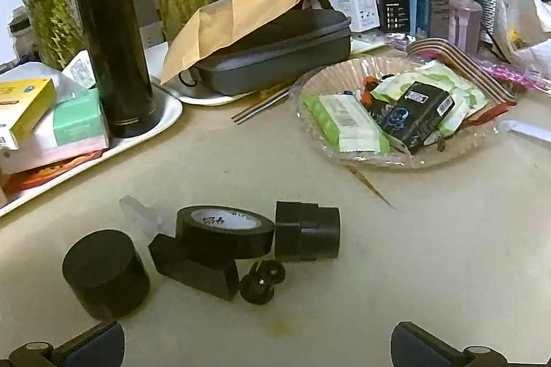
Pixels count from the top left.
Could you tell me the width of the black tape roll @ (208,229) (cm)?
7.0 centimeters.
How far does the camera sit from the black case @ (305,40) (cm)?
46.2 centimeters.
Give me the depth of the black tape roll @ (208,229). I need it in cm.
27.9 centimeters.
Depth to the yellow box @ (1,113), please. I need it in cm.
36.9 centimeters.
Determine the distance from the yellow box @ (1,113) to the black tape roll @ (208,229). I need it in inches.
11.4 inches.
